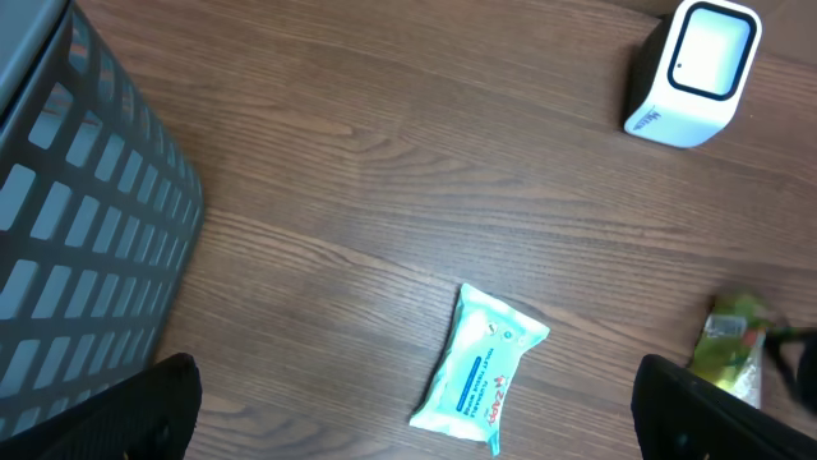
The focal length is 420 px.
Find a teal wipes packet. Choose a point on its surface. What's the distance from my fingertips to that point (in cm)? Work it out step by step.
Where the fingertips would meet: pixel (406, 378), depth ~ 9.5 cm
Teal wipes packet: pixel (494, 332), depth ~ 37.3 cm
Ahead = object depth - fingertip depth = 37.3 - 9.5 = 27.8 cm
Right of the fingertips ~ 7.6 cm
Down from the fingertips ~ 5.7 cm
Total distance = sqrt(ahead**2 + right**2 + down**2) = sqrt(27.8**2 + 7.6**2 + 5.7**2) = 29.4 cm
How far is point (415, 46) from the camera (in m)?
0.46
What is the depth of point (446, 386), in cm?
36.5
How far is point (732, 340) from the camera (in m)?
0.40
